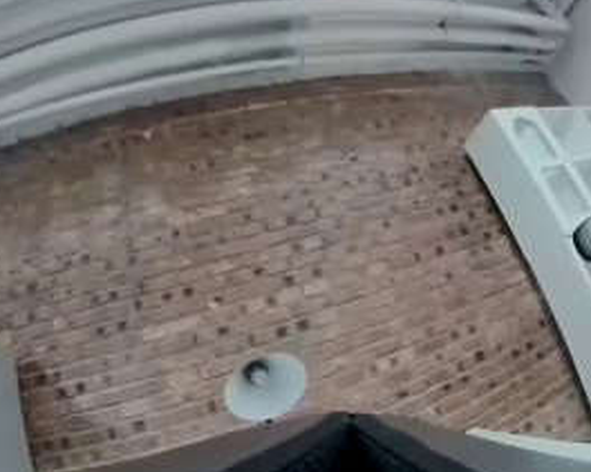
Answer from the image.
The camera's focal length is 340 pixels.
(1) Depth order question: does point (307,81) come after point (319,466) going away from the camera?
Solution: Yes
(2) How far away from the viewer does point (285,21) sit?
Solution: It's 1.39 m away.
(3) Compute the depth of point (473,347) in camera coordinates.
Solution: 1.17 m or so.
(4) Determine whether point (280,218) is located at a distance greater than 0.7 m from the camera.
Solution: Yes
(5) Compare point (213,394) with point (493,267): which one is closer to the camera?
Solution: That's point (213,394).
